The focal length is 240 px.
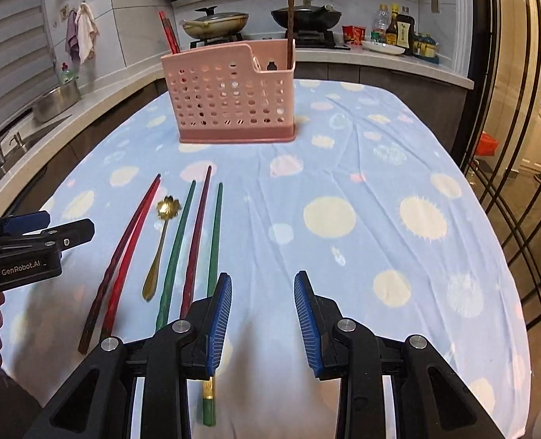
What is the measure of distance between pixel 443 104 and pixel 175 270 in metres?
1.103

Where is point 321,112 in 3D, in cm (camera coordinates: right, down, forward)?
(9.6, -19.7, 41.1)

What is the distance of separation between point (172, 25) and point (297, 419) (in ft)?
5.435

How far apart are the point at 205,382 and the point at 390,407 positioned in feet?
0.410

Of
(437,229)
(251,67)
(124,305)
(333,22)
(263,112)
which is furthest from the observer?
(333,22)

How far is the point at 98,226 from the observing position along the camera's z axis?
240mm

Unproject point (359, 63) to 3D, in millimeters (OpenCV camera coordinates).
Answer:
(322, -558, 694)

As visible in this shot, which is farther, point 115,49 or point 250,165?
point 115,49

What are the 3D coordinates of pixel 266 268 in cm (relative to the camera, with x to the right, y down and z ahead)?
(-0.3, 4.0, 19.5)

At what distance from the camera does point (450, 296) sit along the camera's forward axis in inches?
6.23

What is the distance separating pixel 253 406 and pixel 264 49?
401 mm

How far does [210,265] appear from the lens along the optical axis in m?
0.198

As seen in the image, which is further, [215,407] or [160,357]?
[215,407]

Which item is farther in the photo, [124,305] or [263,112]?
[263,112]

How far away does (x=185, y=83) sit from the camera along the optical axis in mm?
286

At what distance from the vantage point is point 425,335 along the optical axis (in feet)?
0.461

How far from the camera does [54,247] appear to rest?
10.9 cm

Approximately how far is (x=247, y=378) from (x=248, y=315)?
0.048 meters

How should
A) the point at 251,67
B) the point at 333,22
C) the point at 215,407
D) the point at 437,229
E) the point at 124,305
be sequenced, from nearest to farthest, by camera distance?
the point at 215,407 → the point at 124,305 → the point at 437,229 → the point at 251,67 → the point at 333,22

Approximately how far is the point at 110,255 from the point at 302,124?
33.3 cm

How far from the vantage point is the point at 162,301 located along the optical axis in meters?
0.173

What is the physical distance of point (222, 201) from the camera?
25.3cm

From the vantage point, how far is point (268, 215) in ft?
0.775
